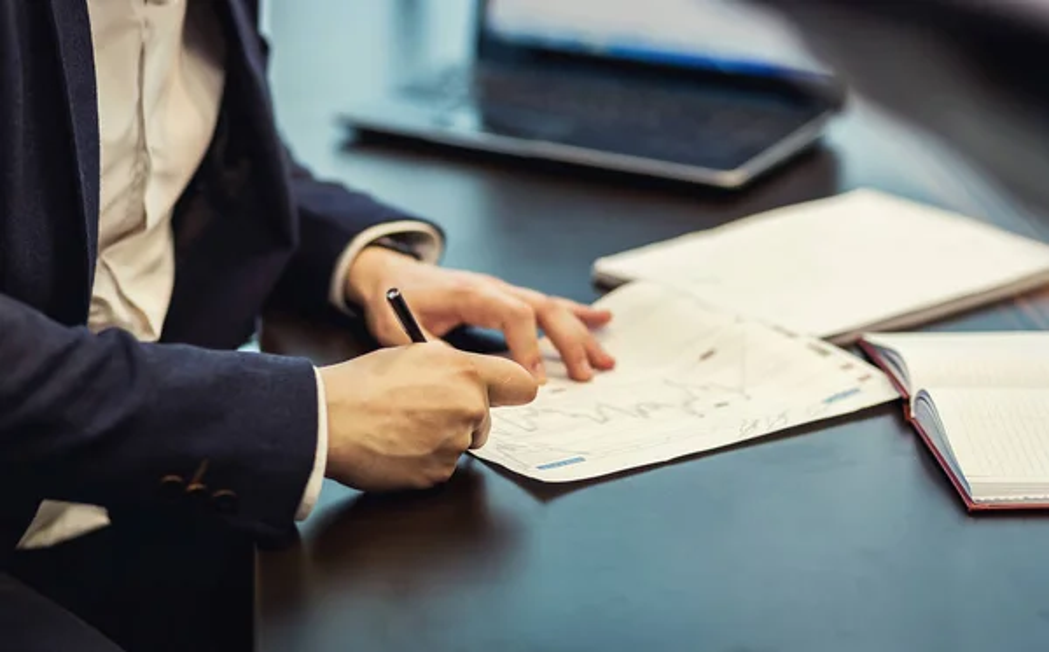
Input: The length of the paper document near 677,392 is what in cm? Tell me briefly.
Output: Roughly 26 centimeters.
Input: Please tell me how long the laptop keyboard is. (in cm) Tell me briefly.
Output: 35 centimeters or so.
Input: Which one is more in the foreground, the laptop keyboard or the paper document near 677,392? Tell me briefly.
Output: The paper document.
Input: So how far away from us is the white shirt cuff near 317,457 in this picture in cm? Tell me briefly.
Output: Maybe 130 centimeters.
